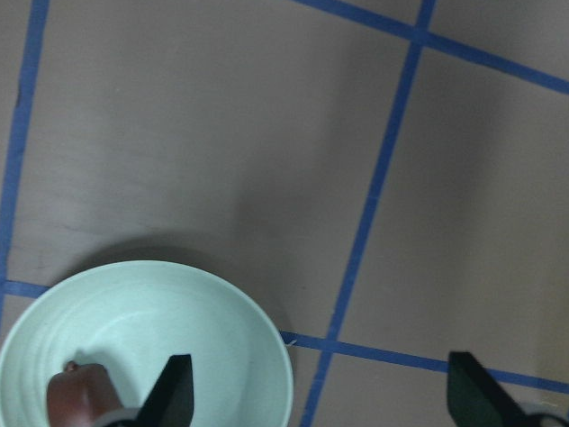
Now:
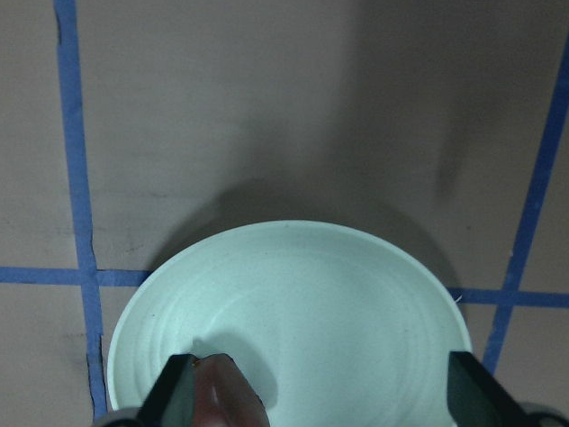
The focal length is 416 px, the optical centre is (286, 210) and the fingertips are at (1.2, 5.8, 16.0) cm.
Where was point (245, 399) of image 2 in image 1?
[110, 404]
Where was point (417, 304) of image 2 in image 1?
[259, 342]
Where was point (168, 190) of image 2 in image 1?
[79, 226]
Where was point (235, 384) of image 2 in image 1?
[104, 390]
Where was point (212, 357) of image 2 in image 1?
[88, 365]
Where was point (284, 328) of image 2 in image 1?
[154, 349]
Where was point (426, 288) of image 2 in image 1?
[265, 329]
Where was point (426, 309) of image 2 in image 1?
[265, 346]
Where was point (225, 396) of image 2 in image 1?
[94, 398]
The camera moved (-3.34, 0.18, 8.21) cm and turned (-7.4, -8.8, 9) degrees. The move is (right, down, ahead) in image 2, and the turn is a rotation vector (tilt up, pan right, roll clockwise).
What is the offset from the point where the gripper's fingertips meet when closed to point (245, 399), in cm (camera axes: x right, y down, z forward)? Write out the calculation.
In image 1: (110, 404)
Lens distortion: small
Without the rotation = (110, 404) rotated by (7.4, 8.8, -9) degrees = (213, 353)
Parallax in y = 353 - 399 = -46 px
Pixels from centre = 353 - 210 = 143 px
Depth = (focal length · move down - pixels from centre · move ahead) / parallax = (416 · 0.18 - 143 · 8.21) / (-46) = (74.88 - 1174.03) / (-46) = -1099.15 / (-46) = 23.9 cm
Right of the camera = (x - centre x) · depth / focal length = (245 - 286) · 23.9 / 416 = -2.4 cm
Down from the camera = (y - centre y) · depth / focal length = (399 - 210) · 23.9 / 416 = 10.9 cm
From the fingertips = (right, down, depth) - fingertips = (-2.4, 10.9, 23.9) - (1.2, 5.8, 16.0) = (-3.6, 5.1, 7.9) cm
If I closed now, would that point be between the fingertips? no
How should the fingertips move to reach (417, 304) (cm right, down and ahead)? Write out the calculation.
In image 1: (259, 342)
Lens distortion: small
Without the rotation = (259, 342) rotated by (7.4, 8.8, -9) degrees = (339, 283)
Parallax in x = 339 - 417 = -78 px
Pixels from centre = 339 - 286 = 53 px
Depth = (focal length · move right - pixels from centre · move ahead) / parallax = (416 · (-3.34) - 53 · 8.21) / (-78) = (-1389.44 - 435.13) / (-78) = -1824.57 / (-78) = 23.4 cm
Right of the camera = (x - centre x) · depth / focal length = (417 - 286) · 23.4 / 416 = 7.4 cm
Down from the camera = (y - centre y) · depth / focal length = (304 - 210) · 23.4 / 416 = 5.3 cm
From the fingertips = (right, down, depth) - fingertips = (7.4, 5.3, 23.4) - (1.2, 5.8, 16.0) = (6.2, -0.5, 7.4) cm
If I closed now, would that point be between the fingertips? no
